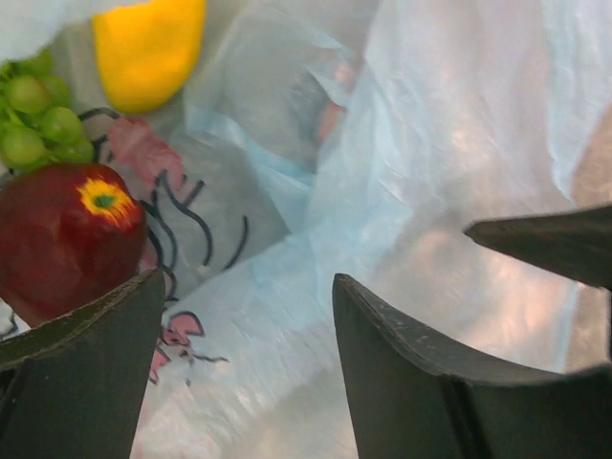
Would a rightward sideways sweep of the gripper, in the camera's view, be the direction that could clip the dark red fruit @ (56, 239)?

no

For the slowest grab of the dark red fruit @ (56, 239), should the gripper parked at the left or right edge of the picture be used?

right

